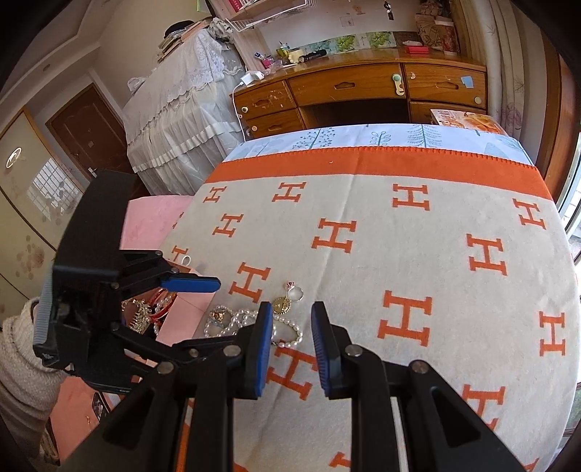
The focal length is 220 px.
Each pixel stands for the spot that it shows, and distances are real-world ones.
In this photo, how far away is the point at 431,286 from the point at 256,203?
267mm

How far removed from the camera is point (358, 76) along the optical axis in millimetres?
632

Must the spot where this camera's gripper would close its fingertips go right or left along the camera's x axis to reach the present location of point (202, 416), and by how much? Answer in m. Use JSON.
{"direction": "left", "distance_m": 0.026}

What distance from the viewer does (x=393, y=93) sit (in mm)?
627

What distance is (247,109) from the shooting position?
3.153 feet

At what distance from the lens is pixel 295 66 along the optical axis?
83.9cm

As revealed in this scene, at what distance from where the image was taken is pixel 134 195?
2.558 metres

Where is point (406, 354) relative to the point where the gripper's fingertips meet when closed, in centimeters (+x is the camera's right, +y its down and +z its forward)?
(9.2, 4.8, 1.9)

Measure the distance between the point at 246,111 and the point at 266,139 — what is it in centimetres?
68.2

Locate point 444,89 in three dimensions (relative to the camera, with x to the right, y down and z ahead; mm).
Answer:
(555, -586, 497)

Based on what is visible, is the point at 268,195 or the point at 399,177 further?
the point at 268,195

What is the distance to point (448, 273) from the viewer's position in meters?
0.170

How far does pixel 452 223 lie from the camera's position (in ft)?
0.635

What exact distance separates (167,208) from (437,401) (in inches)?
37.32

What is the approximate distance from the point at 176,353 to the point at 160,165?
184.3 centimetres

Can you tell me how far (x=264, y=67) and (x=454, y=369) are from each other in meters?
1.546

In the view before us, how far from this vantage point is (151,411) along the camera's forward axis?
0.043m

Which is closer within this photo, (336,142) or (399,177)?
(399,177)

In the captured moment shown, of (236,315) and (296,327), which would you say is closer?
(296,327)

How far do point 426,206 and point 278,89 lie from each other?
926 mm

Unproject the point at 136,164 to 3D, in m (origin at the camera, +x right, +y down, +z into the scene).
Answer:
(-1.549, -0.859, 1.708)

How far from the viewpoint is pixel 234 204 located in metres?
0.362

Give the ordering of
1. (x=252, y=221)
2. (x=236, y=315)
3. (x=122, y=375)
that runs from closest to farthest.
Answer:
1. (x=122, y=375)
2. (x=236, y=315)
3. (x=252, y=221)

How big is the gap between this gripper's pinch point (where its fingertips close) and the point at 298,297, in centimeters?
9.0

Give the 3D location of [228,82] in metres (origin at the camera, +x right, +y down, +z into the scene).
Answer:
(-0.362, -0.963, 0.965)

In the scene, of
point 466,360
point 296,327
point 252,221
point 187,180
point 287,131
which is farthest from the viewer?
point 187,180

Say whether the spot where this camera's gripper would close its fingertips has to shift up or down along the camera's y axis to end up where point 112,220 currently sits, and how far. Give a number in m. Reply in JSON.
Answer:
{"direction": "up", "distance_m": 0.051}
